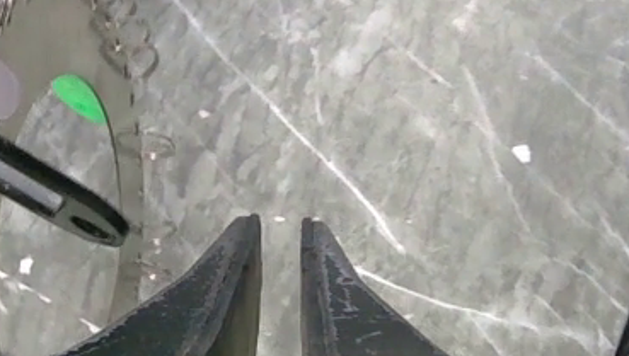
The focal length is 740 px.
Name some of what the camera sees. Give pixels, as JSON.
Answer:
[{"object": "green tag", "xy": [79, 96]}, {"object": "keyring", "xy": [161, 145]}]

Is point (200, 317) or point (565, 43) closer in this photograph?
point (200, 317)

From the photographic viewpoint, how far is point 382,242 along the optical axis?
0.35 metres

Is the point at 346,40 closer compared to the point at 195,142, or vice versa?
the point at 195,142

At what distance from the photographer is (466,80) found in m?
0.38

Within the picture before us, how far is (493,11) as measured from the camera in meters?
0.40

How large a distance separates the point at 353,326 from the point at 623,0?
37.6cm

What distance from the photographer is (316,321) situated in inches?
3.68

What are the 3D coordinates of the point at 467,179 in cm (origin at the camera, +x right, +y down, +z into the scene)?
(7.5, 0.1, 36.1)

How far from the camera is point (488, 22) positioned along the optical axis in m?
0.40

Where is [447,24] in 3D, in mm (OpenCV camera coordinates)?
(72, -84, 397)

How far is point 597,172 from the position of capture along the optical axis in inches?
14.35

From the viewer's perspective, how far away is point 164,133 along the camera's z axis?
367 millimetres

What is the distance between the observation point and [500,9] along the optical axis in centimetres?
40.2

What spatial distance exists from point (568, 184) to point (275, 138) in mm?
146

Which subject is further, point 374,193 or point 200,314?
point 374,193

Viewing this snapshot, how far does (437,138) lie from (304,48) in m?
0.09

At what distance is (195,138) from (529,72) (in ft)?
0.58
